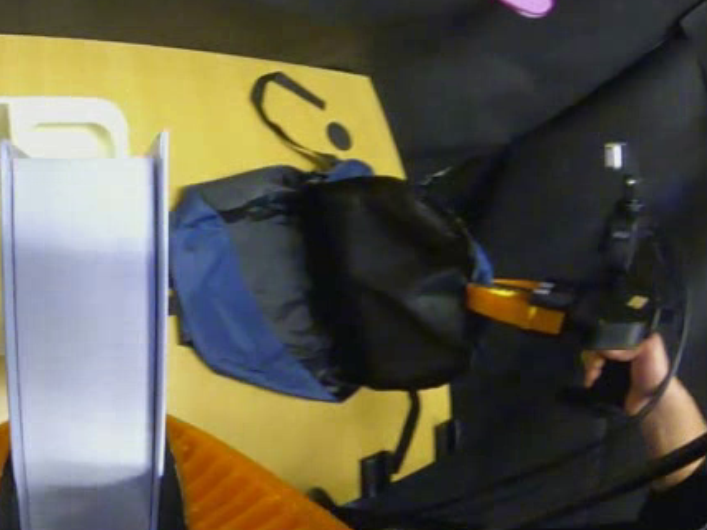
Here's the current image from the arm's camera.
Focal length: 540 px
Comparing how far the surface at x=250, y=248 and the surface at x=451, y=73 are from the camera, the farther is the surface at x=451, y=73.
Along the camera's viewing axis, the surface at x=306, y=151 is 81.1 centimeters out.
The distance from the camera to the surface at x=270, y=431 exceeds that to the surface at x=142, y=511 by 56.2 centimeters.
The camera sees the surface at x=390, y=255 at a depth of 60.0 centimeters.
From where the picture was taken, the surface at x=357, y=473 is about 76.7 centimeters away.
